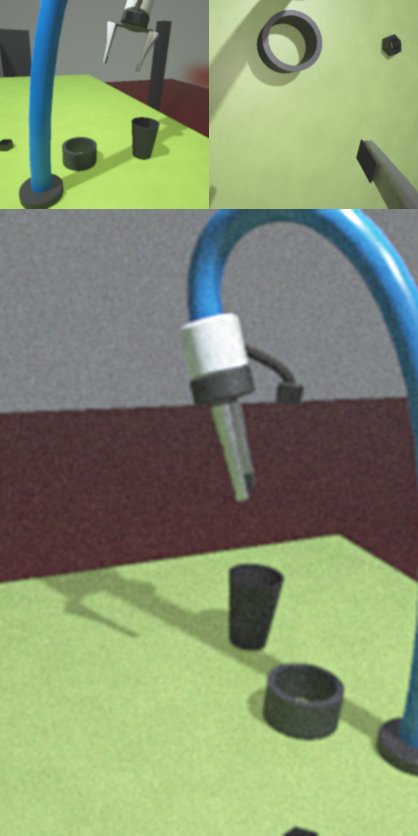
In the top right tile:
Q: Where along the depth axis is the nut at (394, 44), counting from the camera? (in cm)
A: 45.2 centimetres.
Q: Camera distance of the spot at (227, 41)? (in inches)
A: 12.7 inches.
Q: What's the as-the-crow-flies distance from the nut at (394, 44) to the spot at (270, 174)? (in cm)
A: 35.8 centimetres.
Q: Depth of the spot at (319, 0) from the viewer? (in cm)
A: 38.4 centimetres.
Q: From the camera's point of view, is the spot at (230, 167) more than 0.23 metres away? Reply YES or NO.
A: YES.
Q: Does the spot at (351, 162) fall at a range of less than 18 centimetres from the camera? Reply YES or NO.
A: NO.
